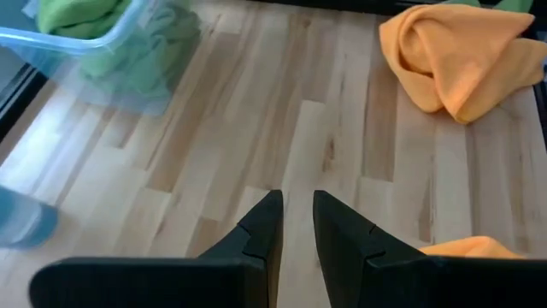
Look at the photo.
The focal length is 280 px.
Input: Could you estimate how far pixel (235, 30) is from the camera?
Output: 47.4 centimeters
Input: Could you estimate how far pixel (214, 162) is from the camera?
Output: 36.4 centimeters
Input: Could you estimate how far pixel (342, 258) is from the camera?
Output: 7.1 centimeters
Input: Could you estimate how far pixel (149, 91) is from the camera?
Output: 39.1 centimeters
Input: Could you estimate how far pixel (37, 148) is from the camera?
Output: 38.7 centimeters
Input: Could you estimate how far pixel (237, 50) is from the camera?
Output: 45.3 centimeters
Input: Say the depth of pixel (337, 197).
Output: 33.5 centimeters
